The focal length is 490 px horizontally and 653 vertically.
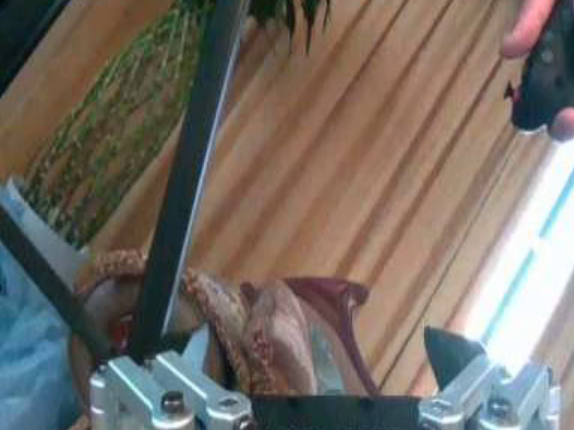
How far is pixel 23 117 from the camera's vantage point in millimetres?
2259

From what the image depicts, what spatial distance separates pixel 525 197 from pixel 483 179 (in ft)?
0.705

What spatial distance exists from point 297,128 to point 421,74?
0.673 metres

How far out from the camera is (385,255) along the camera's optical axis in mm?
2320

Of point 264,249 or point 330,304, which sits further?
point 264,249

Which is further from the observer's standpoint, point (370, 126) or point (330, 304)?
point (370, 126)

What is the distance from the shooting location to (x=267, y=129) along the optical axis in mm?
2399

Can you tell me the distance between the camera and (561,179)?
95.98 inches

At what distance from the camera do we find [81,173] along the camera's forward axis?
181.0 cm

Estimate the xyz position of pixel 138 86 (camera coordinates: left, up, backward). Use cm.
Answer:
(55.5, 36.4, -182.2)

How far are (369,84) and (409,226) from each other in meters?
0.573

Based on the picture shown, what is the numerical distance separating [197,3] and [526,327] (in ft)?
6.195

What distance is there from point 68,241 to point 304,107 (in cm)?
121.6

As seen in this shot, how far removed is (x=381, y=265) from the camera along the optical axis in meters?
2.310

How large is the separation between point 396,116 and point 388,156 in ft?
0.541

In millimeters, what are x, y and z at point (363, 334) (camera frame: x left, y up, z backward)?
(-349, -406, -2243)

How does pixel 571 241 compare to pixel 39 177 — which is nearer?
pixel 39 177

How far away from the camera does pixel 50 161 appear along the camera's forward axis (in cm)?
168.6

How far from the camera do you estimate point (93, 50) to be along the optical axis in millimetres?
2383

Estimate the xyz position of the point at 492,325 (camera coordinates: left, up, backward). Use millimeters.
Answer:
(-988, -397, -2354)

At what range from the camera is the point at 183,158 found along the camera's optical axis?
40.6 cm
